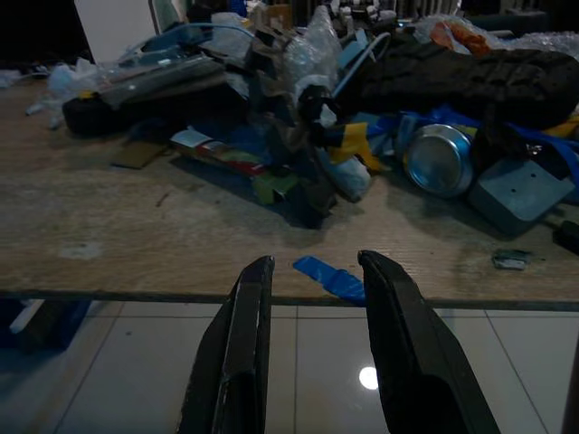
The vector from the shiny can to the small blue scrap has a length of 141 millimeters.
Between the small blue scrap and the shiny can, the nearer to the camera turns out to be the small blue scrap.
To grasp the shiny can, the gripper must open about 56 millimeters.
